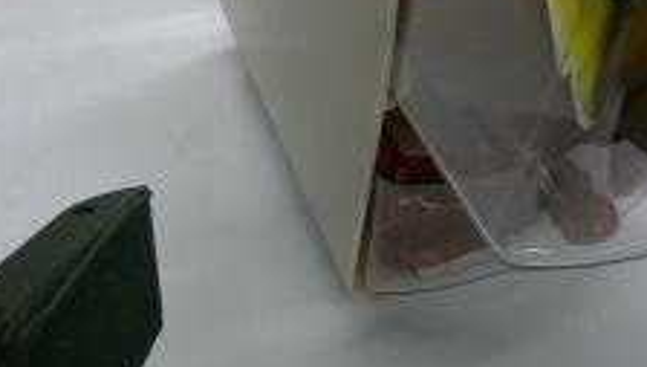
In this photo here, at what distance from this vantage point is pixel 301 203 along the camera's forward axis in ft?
0.810

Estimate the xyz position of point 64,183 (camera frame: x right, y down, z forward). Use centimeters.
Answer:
(-10.1, 0.0, 25.2)

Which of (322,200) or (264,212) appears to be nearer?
(322,200)

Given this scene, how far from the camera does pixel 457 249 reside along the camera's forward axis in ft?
0.645

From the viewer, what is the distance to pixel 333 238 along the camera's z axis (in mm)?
198

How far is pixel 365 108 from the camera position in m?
0.142

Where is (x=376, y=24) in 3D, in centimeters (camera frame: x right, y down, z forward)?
(1.1, -3.1, 12.2)

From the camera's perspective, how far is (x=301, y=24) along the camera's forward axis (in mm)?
171

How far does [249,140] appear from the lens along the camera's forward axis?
0.874ft

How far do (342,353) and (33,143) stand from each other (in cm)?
15.5

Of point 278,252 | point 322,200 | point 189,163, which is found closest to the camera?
point 322,200

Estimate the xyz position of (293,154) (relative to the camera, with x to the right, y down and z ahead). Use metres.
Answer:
(-0.010, -0.010, 0.225)

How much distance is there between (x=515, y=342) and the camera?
21.2 cm

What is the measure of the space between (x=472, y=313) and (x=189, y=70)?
0.546 ft

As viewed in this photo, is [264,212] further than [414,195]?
Yes

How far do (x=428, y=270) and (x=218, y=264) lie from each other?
7.8 cm

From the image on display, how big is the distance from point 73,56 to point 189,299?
0.467 ft

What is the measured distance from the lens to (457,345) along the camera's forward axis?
211 millimetres

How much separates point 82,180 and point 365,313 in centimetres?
12.3

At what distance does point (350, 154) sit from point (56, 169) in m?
0.147

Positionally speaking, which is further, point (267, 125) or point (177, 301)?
point (267, 125)

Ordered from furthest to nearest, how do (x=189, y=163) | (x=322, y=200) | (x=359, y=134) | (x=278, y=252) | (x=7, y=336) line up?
(x=189, y=163), (x=278, y=252), (x=322, y=200), (x=359, y=134), (x=7, y=336)

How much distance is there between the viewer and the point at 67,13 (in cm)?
31.6
